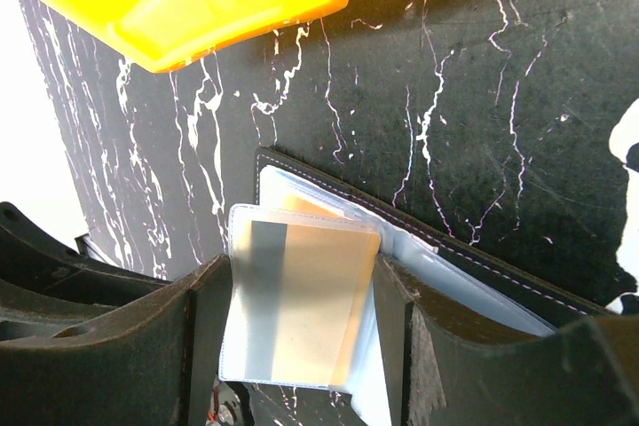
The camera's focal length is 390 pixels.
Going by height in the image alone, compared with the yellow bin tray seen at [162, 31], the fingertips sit lower.
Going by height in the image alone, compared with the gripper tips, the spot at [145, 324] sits lower.
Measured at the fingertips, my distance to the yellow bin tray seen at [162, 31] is 0.11 m.
